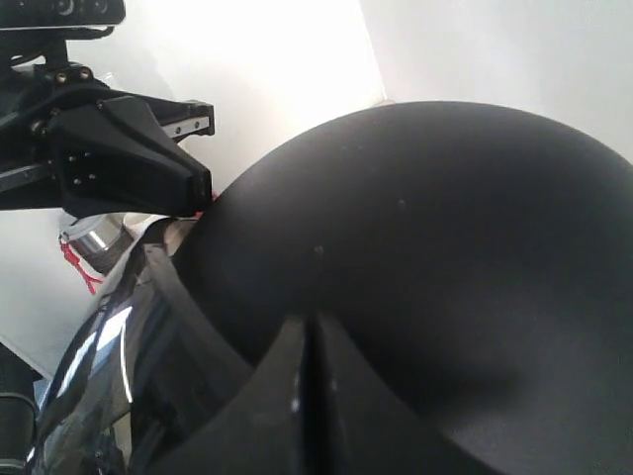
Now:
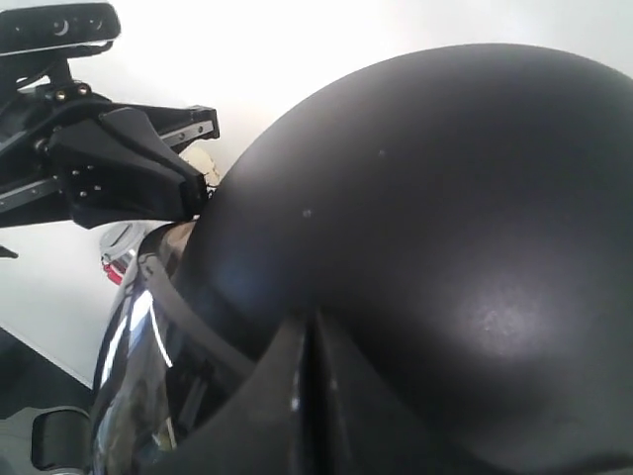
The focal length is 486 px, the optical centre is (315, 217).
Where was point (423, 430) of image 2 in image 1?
on the gripper
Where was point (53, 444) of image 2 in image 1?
out of view
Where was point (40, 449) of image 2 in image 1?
out of view
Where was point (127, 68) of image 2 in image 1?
[119, 52]
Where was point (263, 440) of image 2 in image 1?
on the gripper
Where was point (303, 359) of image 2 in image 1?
on the gripper
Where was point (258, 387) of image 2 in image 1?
on the gripper
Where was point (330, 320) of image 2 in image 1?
on the gripper
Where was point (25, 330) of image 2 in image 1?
out of view
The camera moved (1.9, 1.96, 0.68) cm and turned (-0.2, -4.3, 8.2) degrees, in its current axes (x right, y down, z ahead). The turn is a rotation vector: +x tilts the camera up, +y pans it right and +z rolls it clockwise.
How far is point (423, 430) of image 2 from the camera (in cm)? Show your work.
In image 1: it moves with the camera, so can't triangulate
Depth ~ 7.0 cm
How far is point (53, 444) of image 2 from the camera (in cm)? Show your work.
In image 1: out of view, so can't triangulate
Depth ~ 50.6 cm
